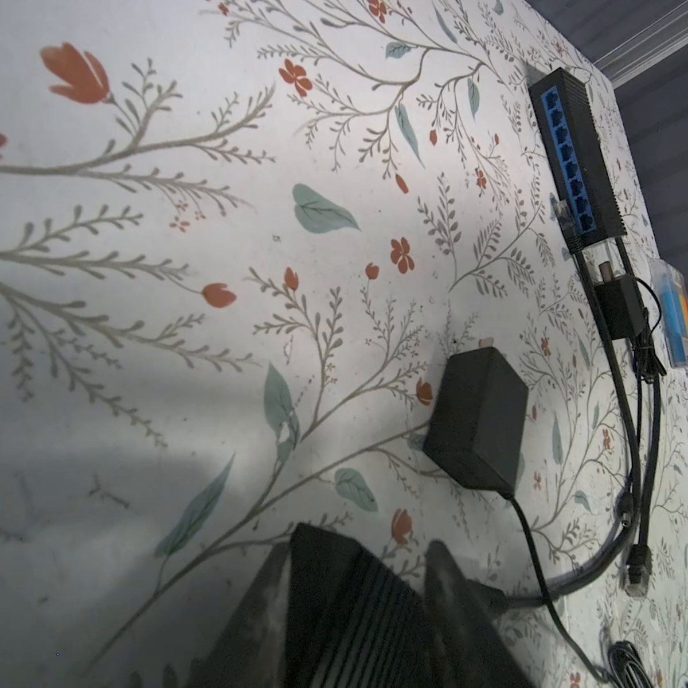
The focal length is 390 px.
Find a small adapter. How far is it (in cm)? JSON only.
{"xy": [475, 433], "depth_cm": 15.2}
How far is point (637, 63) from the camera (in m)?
0.596
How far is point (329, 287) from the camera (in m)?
0.149
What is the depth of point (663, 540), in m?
0.354
